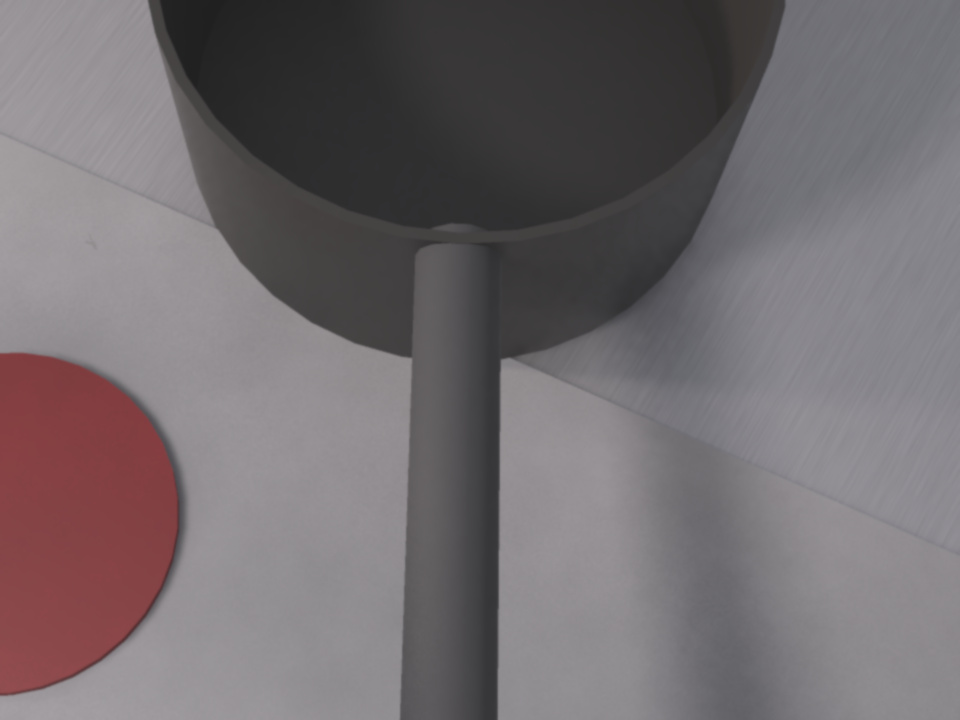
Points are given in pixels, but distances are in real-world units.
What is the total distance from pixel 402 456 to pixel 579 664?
78 millimetres

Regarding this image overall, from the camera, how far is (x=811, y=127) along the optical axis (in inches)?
25.09

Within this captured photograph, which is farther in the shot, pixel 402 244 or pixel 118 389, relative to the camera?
pixel 118 389

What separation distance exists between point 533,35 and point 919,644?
0.713ft

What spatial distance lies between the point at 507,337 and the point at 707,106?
0.104m

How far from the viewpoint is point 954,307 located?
2.030 ft

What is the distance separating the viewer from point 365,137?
624 mm

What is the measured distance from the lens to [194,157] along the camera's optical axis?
580 mm

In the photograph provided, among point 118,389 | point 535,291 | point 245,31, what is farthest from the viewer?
point 245,31

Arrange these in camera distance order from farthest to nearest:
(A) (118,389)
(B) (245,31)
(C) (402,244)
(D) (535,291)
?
(B) (245,31) > (A) (118,389) > (D) (535,291) > (C) (402,244)

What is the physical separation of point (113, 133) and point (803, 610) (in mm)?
250

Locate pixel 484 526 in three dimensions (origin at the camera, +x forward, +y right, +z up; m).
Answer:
(0.479, 0.001, -0.039)

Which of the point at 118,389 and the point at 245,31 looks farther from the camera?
the point at 245,31

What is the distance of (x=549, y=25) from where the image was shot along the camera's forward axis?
2.099 feet

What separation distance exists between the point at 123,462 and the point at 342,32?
15.1 cm

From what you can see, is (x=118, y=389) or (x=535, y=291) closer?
(x=535, y=291)

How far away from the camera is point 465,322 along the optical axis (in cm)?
50.4

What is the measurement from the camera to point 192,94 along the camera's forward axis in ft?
1.726

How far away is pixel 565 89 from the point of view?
0.632 meters

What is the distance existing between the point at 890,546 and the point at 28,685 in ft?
0.804

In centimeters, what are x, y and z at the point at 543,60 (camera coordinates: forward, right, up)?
(63.5, 2.0, 9.2)

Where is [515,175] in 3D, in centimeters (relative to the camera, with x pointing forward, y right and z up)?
(62.2, 1.1, 5.6)

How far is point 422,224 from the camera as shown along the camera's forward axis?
61.5 cm
